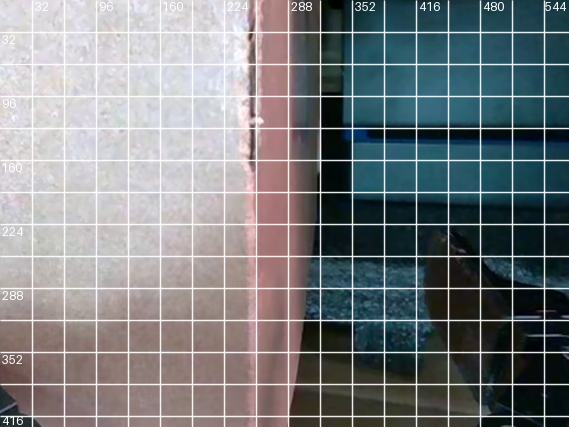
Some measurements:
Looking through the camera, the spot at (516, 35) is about 35.9 cm away.
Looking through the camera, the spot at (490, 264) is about 33.4 cm away.
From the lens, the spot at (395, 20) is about 36.0 cm away.
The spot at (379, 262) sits 33.6 cm from the camera.
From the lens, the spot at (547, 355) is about 11.5 cm away.
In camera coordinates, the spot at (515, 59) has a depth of 36.4 cm.
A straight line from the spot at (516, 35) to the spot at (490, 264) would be 12.9 cm long.
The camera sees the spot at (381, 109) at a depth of 38.5 cm.
